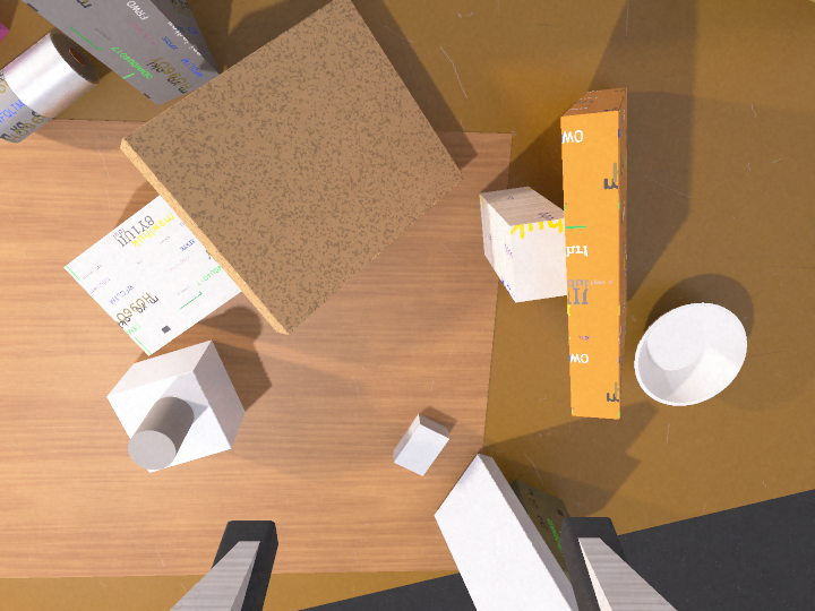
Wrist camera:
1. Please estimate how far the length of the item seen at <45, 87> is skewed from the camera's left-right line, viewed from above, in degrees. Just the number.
32
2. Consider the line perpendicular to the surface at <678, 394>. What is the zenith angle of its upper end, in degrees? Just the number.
58
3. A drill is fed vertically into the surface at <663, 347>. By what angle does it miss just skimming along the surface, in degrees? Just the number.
90
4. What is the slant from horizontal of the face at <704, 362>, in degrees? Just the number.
51
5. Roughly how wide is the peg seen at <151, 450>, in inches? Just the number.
1.1
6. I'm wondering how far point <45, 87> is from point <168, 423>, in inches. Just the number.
7.9
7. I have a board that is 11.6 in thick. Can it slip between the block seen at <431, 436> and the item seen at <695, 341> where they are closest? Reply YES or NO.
NO
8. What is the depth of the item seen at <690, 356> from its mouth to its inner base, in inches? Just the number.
0.9
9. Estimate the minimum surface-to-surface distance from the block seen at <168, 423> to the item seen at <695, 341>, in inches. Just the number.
11.1
